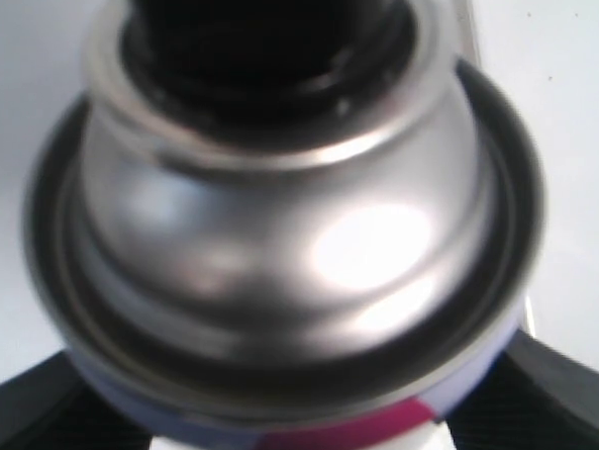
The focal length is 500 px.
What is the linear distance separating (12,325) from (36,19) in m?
0.090

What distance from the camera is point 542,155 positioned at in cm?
22.4

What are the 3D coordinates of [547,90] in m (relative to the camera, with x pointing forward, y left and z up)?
(0.219, -0.109, 0.059)

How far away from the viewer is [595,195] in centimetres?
24.1

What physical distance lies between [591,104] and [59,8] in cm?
22.2

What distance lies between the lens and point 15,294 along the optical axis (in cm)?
15.0

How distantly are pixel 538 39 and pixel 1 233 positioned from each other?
0.216 meters

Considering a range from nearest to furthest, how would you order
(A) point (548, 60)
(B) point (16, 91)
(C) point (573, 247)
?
1. (B) point (16, 91)
2. (A) point (548, 60)
3. (C) point (573, 247)

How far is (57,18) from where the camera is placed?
14.3 centimetres

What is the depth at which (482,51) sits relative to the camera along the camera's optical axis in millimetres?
201

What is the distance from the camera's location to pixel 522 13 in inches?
8.15

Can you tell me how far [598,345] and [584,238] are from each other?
0.059 m

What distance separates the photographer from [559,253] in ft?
0.780

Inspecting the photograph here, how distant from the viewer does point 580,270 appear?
9.66 inches

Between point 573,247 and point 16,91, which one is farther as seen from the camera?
point 573,247

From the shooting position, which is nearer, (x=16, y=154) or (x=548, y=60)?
(x=16, y=154)

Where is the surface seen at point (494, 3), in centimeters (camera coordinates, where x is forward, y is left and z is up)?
(20.0, -7.8, 8.9)
